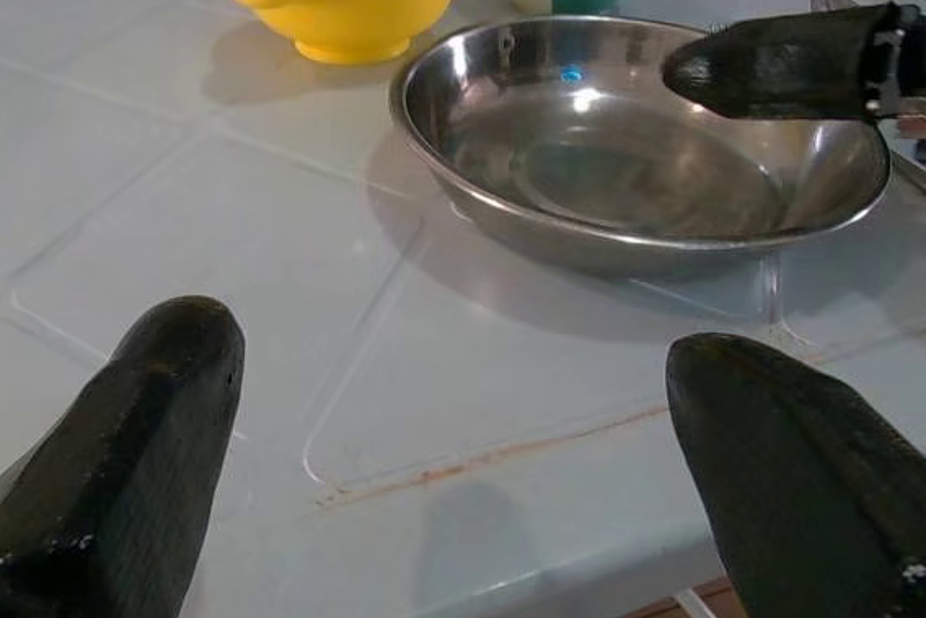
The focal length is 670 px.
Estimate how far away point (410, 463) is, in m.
0.153
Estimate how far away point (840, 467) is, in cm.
6.5
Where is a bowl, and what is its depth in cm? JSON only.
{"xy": [546, 124], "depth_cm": 26.5}
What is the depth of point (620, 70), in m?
0.278
